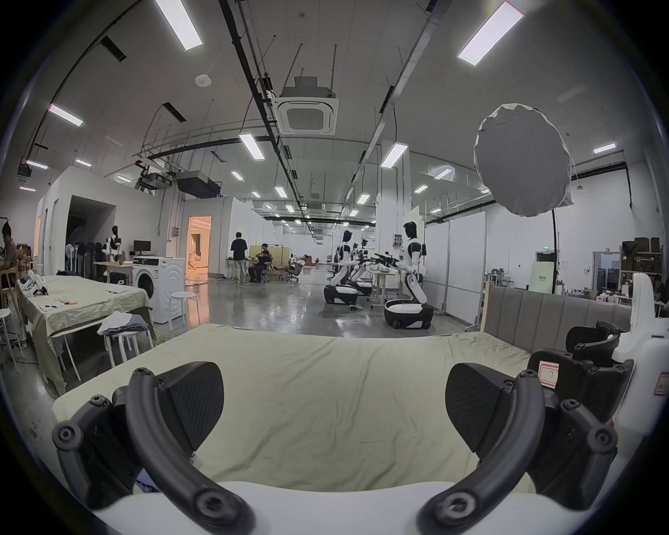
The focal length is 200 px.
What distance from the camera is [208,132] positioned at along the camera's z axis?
4867 millimetres

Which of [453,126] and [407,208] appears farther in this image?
[407,208]

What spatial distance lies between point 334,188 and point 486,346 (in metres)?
9.07

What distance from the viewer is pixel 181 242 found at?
6444mm

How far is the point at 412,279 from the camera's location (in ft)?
9.23

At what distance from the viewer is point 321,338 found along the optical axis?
1.12 m

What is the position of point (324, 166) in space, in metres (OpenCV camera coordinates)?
(-0.436, -4.311, 7.771)

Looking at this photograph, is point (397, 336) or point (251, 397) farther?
point (397, 336)

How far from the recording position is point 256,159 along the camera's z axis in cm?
448.2

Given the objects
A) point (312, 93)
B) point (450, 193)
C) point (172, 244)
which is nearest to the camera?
point (312, 93)

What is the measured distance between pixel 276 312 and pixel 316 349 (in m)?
2.69

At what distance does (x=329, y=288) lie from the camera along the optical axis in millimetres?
4223

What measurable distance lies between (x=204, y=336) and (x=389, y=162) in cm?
518.4

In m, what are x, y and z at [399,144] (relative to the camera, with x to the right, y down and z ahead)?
(1.400, -2.656, 3.620)

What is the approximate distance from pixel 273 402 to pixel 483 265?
314.6cm

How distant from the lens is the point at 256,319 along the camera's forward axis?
2915mm

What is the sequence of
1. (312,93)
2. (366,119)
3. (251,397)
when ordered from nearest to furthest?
(251,397) → (312,93) → (366,119)

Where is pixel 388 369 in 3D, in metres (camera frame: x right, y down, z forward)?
(0.237, 0.444, 0.777)

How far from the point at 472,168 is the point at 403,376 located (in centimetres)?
928.3

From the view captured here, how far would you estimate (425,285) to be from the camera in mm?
4368

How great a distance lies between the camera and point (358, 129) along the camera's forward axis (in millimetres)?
5572

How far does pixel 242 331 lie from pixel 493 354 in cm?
147.9
